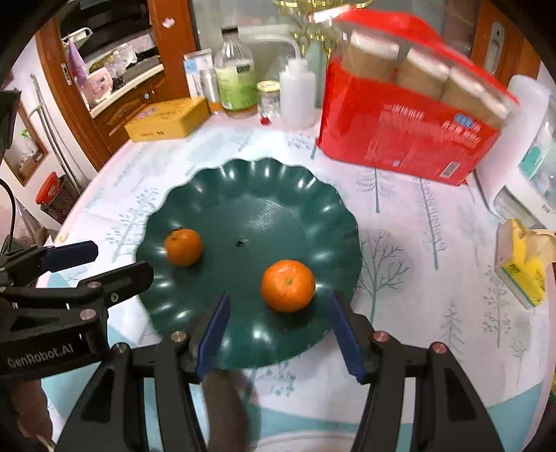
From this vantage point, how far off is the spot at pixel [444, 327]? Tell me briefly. 17.1 centimetres, roughly.
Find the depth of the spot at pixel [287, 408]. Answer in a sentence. I'd say 14.8 centimetres.
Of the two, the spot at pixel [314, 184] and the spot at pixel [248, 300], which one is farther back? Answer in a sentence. My answer is the spot at pixel [314, 184].
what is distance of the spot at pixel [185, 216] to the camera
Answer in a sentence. It's roughly 24.4 centimetres from the lens.
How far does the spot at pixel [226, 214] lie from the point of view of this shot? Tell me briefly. 24.6 centimetres from the camera.
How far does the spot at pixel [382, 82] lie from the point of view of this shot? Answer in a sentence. The spot at pixel [382, 82] sits about 16.0 centimetres away.
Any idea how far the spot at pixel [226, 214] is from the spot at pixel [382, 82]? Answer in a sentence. They're about 23.8 centimetres apart.
